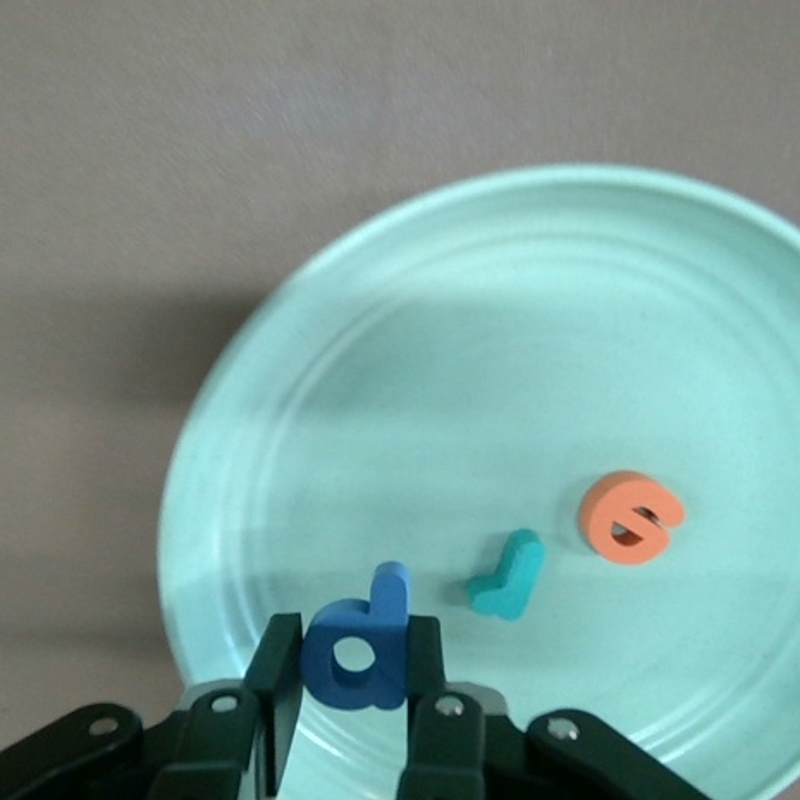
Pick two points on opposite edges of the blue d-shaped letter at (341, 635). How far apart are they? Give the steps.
Actual size ≈ 2.3 cm
Opposite edges: (306, 634), (407, 637)
Apparent size = √((407 − 306)² + (637 − 634)²) = 101 px
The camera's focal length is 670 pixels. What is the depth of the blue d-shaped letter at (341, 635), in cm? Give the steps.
Distance = focal length × actual size ÷ apparent size = 670 × 2.3 ÷ 101 = 15.3 cm
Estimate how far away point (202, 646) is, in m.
0.171
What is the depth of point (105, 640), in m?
0.195
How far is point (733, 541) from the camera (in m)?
0.191
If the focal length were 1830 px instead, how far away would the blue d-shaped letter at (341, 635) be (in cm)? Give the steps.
Distance = focal length × actual size ÷ apparent size = 1830 × 2.3 ÷ 101 = 41.7 cm
